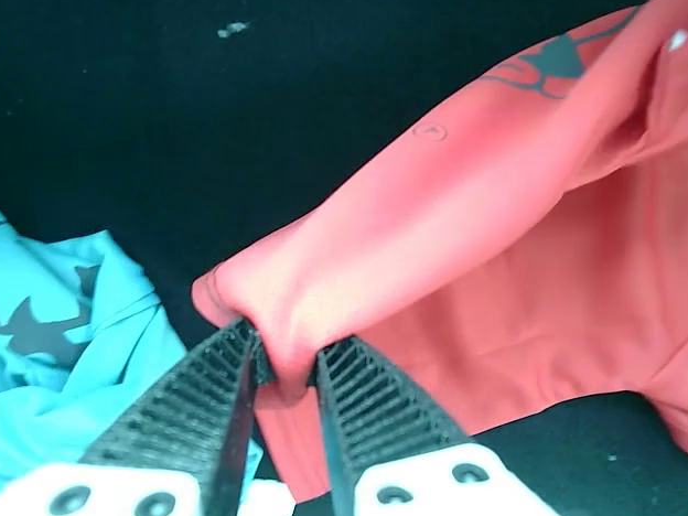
**What is the depth value of pixel (191, 50)?
Options: 0.27 m | 0.41 m**
0.27 m

**Guess how far pixel (457, 483) is from the lens.
Options: 0.12 m | 0.08 m | 0.29 m | 0.18 m**
0.08 m

**State how much farther from the camera pixel (130, 174) is than pixel (656, 486).
Options: 0.03 m | 0.05 m**
0.05 m

